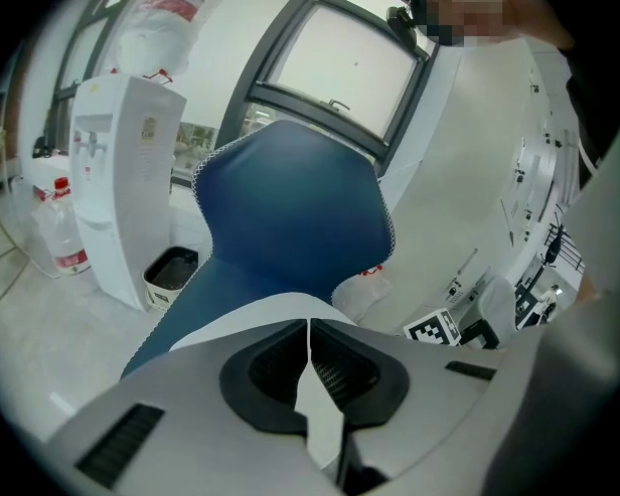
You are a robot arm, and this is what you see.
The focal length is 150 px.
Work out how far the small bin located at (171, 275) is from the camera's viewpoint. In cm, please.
57.1 centimetres
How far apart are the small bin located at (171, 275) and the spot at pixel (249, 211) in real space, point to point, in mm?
610 millimetres
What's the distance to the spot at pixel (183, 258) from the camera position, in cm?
65.6 centimetres
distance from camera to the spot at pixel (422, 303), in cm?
50.2 centimetres
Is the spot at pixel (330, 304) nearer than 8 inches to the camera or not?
no
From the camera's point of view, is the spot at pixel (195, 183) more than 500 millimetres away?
no
